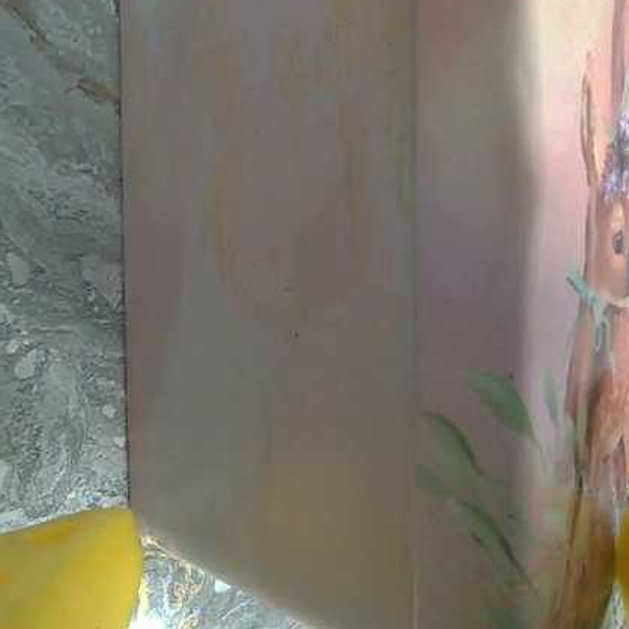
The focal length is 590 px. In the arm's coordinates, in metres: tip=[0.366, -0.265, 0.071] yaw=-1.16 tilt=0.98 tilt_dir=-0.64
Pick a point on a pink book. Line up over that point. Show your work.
Pink book: pixel (444, 197)
Spot straight below the gripper: (375, 542)
Gap right in the picture ~ -0.012 m, after correcting for the viewing angle (in raw pixels, the point is right of the landing spot)
Gap up in the picture ~ 0.050 m
Picture right, in the arm's axes = (cos(yaw), sin(yaw)) = (cos(-1.16), sin(-1.16)) = (0.399, -0.917)
Picture up, in the arm's axes = (-sin(yaw), cos(yaw)) = (0.917, 0.399)
Move = gap right * picture right + gap up * picture up = -0.012 * (0.399, -0.917) + 0.050 * (0.917, 0.399) = (0.041, 0.031) m
Target = tip + move = (0.366, -0.265) + (0.041, 0.031) = (0.407, -0.234) m
Length of the move = sqrt(0.041**2 + 0.031**2) = 0.051 m
Lined up already (within 0.02 m)? 0.051 >= 0.02, so no
